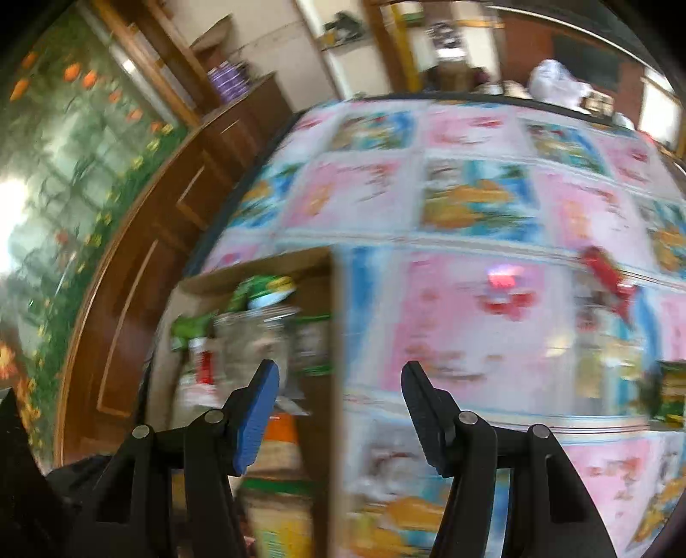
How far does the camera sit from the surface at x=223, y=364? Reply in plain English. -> That's 18.8 centimeters.
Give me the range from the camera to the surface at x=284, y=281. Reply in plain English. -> About 24.3 centimeters from the camera.
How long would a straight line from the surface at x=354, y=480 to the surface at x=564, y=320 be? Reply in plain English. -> Around 20.4 centimeters, point to point.
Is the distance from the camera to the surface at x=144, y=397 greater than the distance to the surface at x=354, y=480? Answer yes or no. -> Yes
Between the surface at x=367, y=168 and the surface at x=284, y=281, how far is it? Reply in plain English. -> Looks like 18.2 centimeters.
